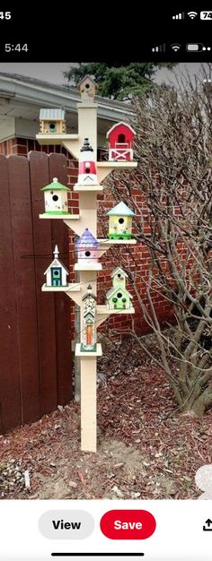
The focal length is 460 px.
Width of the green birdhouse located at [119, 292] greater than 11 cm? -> yep
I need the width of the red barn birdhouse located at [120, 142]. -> about 14 cm
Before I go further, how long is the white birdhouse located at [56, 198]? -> about 22 cm
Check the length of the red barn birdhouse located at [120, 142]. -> about 22 cm
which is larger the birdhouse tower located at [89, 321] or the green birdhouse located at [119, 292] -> the birdhouse tower
